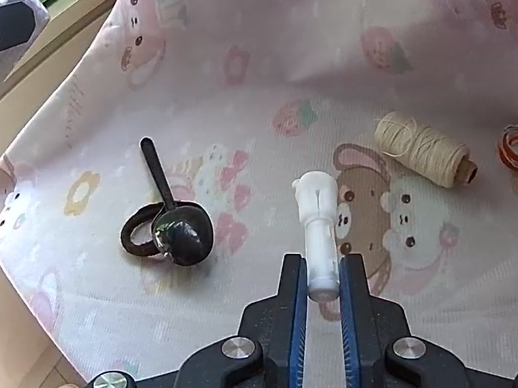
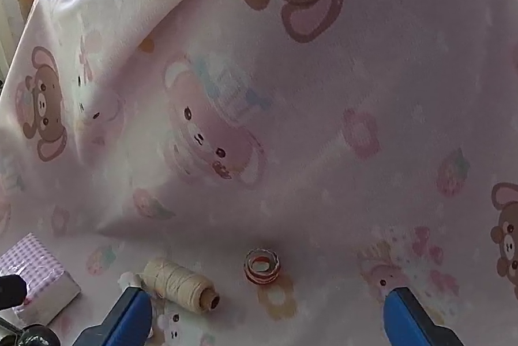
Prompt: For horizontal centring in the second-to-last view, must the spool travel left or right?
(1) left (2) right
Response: 1

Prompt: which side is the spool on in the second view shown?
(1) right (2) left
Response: 2

